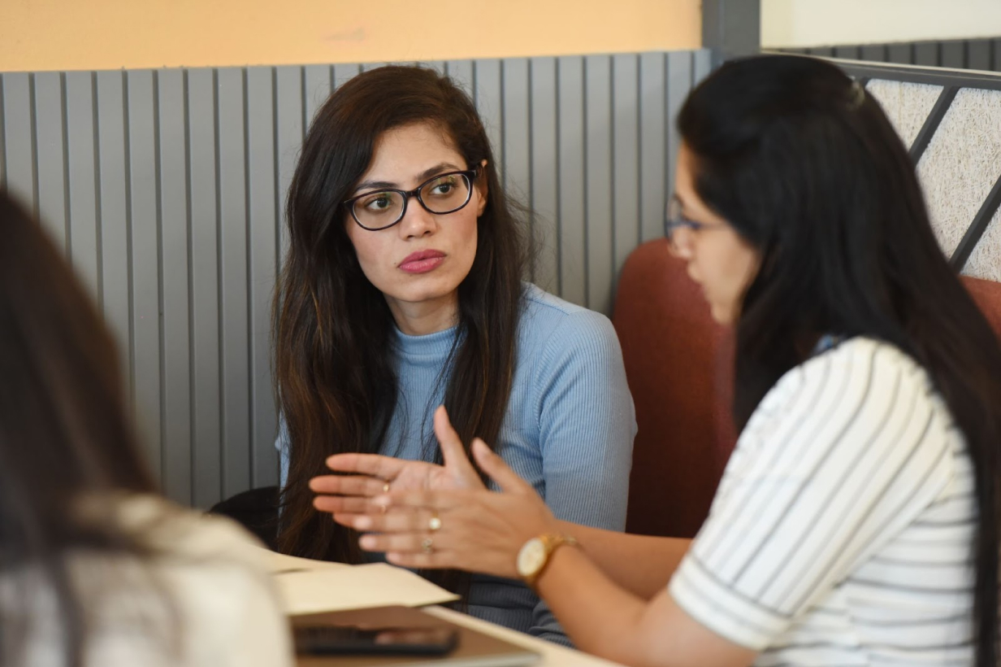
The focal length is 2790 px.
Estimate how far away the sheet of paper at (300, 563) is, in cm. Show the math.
Edges: (264, 550), (350, 566)
True size parallel to the image plane ≈ 7.6 cm
Size in pixels = √((350 - 264)² + (566 - 550)²) = 87 px
Distance from the camera = focal length · true size / size in pixels = 2790 · 7.6 / 87 = 243.7 cm
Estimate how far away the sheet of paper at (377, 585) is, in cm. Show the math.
Edges: (285, 607), (455, 595)
True size parallel to the image plane ≈ 14.3 cm
Size in pixels = √((455 - 285)² + (607 - 595)²) = 170 px
Distance from the camera = focal length · true size / size in pixels = 2790 · 14.3 / 170 = 234.7 cm
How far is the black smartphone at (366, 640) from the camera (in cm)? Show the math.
Edges: (293, 640), (459, 640)
True size parallel to the image plane ≈ 12.9 cm
Size in pixels = 459 - 293 = 166 px
Distance from the camera = focal length · true size / size in pixels = 2790 · 12.9 / 166 = 216.8 cm
